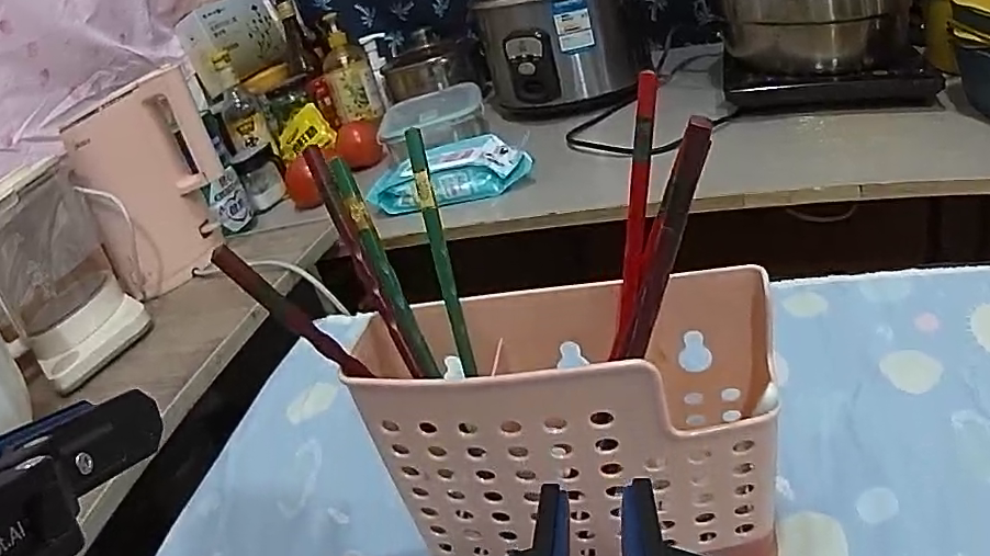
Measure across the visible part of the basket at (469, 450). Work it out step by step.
Real size ≈ 17.6 cm
Edges: (385, 464), (778, 419)
Apparent size = √((778 - 385)² + (464 - 419)²) = 396 px
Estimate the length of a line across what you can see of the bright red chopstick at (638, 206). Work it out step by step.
Real size ≈ 11.0 cm
Edges: (628, 322), (651, 70)
Apparent size = √((651 - 628)² + (322 - 70)²) = 253 px
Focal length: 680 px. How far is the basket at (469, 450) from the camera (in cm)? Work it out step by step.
Depth = focal length × real size / apparent size = 680 × 17.6 / 396 = 30.2 cm
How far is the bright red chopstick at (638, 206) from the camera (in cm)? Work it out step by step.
Depth = focal length × real size / apparent size = 680 × 11.0 / 253 = 29.6 cm
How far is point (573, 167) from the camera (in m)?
0.771
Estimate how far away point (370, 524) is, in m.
0.395
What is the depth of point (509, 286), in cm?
85.9
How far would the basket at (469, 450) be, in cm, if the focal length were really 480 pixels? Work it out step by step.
Depth = focal length × real size / apparent size = 480 × 17.6 / 396 = 21.3 cm
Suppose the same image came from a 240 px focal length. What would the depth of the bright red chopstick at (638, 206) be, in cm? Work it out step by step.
Depth = focal length × real size / apparent size = 240 × 11.0 / 253 = 10.4 cm
